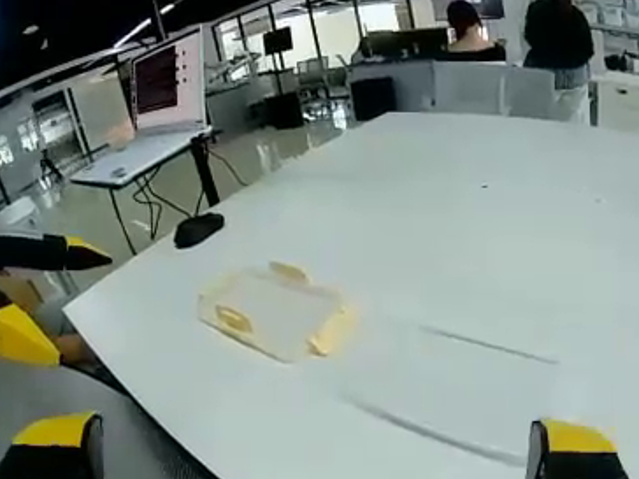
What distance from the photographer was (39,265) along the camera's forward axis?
243mm

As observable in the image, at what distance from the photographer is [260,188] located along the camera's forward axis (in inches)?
31.56

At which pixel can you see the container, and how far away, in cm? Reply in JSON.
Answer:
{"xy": [276, 311], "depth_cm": 42.3}

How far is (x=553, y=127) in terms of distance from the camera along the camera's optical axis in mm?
886

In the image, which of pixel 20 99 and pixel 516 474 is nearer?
pixel 516 474

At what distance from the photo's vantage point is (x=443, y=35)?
4612mm

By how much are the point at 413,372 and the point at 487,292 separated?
140mm

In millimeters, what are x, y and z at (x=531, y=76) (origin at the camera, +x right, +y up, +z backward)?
(747, 574, -1055)

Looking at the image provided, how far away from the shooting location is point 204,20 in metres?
5.798

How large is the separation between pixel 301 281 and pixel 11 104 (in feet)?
21.207

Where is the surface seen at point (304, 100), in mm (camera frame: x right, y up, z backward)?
(-228, 2194, -5555)

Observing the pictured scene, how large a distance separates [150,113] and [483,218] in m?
0.827

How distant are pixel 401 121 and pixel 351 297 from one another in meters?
0.876

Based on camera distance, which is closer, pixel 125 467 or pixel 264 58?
pixel 125 467

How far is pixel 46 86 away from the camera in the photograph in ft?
14.480

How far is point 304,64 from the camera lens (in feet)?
18.583

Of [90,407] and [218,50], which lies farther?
[218,50]

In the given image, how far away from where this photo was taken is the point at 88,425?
0.288 ft
